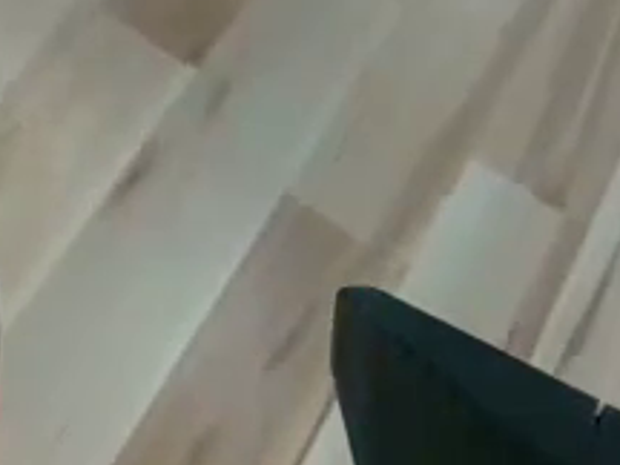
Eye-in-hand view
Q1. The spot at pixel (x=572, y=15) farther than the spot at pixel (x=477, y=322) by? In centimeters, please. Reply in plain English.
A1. About 5.3 cm further away.

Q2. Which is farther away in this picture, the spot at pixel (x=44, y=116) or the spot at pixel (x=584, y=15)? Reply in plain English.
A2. The spot at pixel (x=584, y=15), by depth.

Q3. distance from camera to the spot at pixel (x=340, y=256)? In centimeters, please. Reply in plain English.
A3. Somewhere near 29.4 cm.

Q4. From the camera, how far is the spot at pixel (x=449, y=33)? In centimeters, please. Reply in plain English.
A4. Looks like 33.6 cm.

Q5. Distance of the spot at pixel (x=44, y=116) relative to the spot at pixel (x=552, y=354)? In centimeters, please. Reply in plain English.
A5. About 17.1 cm apart.

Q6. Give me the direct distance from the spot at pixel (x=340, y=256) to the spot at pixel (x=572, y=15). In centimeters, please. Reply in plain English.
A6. Somewhere around 13.5 cm.

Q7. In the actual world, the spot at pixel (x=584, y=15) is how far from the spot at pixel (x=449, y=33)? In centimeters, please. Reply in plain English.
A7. approx 5.5 cm

